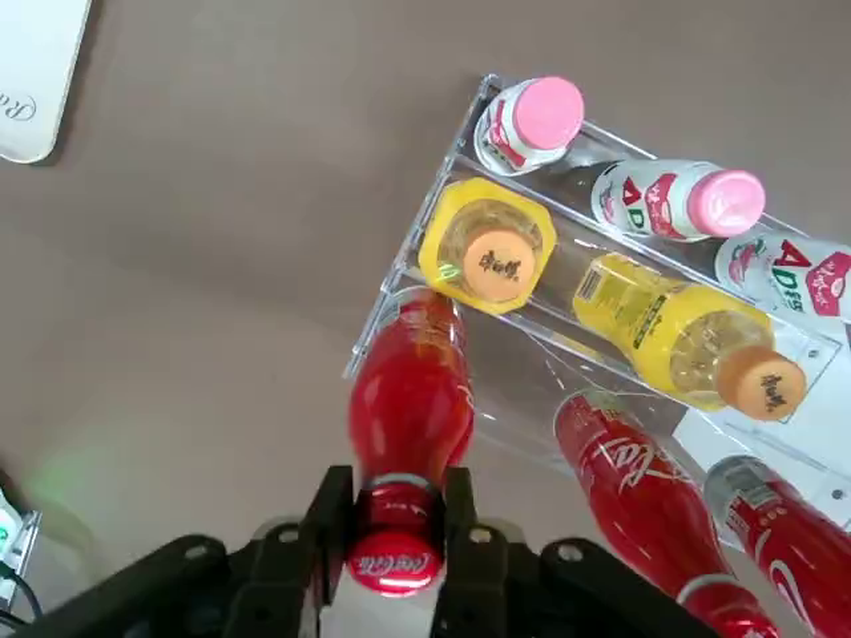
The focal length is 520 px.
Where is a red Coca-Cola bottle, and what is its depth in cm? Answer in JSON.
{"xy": [652, 512], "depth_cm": 23.1}
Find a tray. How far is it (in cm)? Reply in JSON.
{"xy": [40, 29], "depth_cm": 47.2}
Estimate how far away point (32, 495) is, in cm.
60.3
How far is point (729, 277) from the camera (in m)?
0.49
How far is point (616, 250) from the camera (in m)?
0.50
